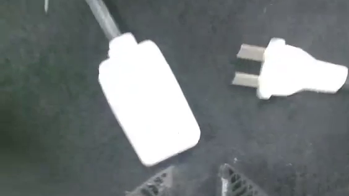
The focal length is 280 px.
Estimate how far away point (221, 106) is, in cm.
14.4
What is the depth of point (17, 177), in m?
0.146
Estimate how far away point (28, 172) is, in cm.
14.6
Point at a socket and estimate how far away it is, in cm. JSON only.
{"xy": [148, 99], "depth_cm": 12.8}
